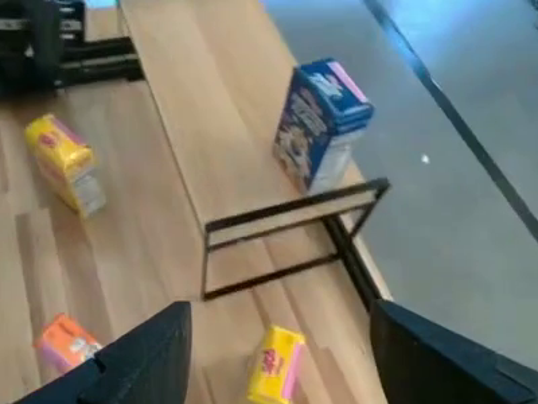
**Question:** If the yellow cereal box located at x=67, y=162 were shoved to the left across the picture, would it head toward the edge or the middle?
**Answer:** the edge

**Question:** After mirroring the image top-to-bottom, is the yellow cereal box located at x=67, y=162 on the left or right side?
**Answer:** left

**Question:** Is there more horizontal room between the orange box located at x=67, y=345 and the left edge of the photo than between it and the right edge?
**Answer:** no

